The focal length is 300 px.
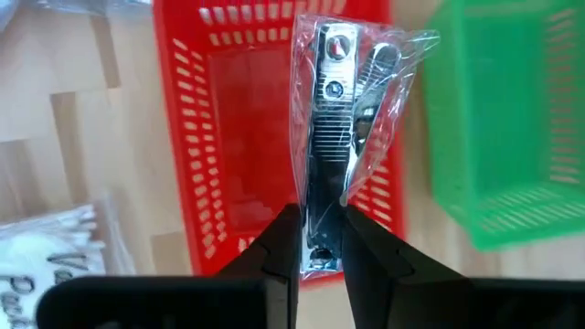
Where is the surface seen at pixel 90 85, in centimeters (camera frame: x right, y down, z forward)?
(-12.6, -5.0, 18.4)

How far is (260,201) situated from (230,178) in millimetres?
25

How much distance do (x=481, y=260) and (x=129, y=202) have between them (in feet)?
0.848

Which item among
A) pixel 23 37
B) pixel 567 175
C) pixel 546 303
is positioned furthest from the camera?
pixel 567 175

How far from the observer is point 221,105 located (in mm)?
191

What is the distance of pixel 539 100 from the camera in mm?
211

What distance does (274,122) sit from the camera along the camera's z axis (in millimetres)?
195

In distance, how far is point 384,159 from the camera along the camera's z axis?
6.16 inches

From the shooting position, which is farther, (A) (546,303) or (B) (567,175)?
(B) (567,175)

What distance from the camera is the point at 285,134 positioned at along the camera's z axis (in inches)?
7.72

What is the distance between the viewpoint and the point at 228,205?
19.8 cm

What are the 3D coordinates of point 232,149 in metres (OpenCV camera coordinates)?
(-0.040, -0.011, 0.194)

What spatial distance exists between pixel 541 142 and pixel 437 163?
86mm

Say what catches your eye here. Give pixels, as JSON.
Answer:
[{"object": "clear sachet", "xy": [340, 119]}]

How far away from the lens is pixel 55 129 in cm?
18.4

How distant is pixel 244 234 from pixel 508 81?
214mm

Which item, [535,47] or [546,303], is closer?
[546,303]

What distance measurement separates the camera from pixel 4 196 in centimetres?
18.6
